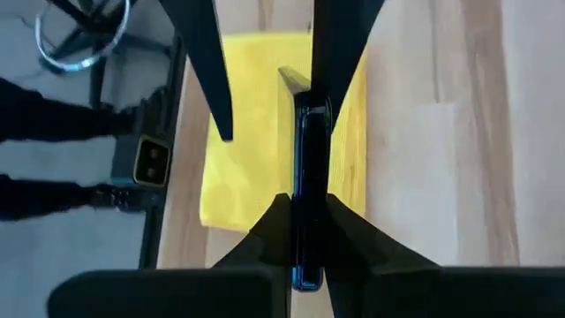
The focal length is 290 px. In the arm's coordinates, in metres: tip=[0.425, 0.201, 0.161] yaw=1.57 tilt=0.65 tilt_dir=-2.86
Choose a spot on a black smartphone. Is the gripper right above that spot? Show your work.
Black smartphone: pixel (311, 151)
Where the gripper would land: (329, 225)
Gap right in the picture ≈ 0.005 m (as if seen from straight overhead; perspective puts the point's pixel left of the landing spot)
Gap up in the picture ≈ 0.014 m
Picture right, in the arm's axes = (cos(yaw), sin(yaw)) = (cos(1.57), sin(1.57)) = (0.001, 1.000)
Picture up, in the arm's axes = (-sin(yaw), cos(yaw)) = (-1.000, 0.001)
Move = gap right × picture right + gap up × picture up = 0.005 × (0.001, 1.000) + 0.014 × (-1.000, 0.001) = (-0.014, 0.005) m
Goal = tip + move = (0.425, 0.201) + (-0.014, 0.005) = (0.411, 0.206) m
Length of the move = √((-0.014)² + 0.005²) = 0.015 m
Lined up (within 0.02 m)? 0.015 < 0.02, so yes
